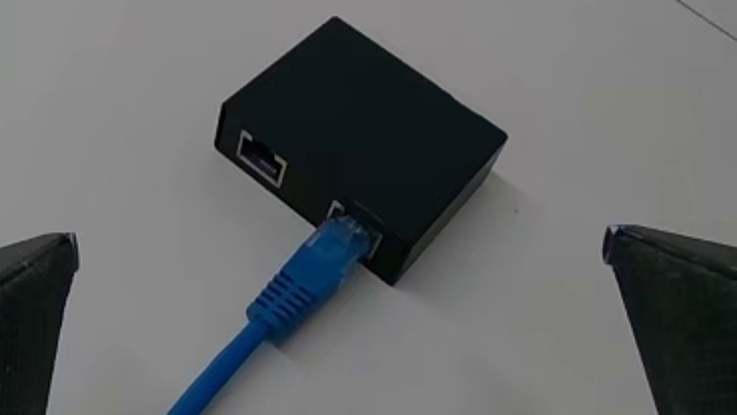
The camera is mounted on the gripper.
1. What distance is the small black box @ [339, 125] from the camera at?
The depth is 18.5cm.
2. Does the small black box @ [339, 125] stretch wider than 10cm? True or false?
False.
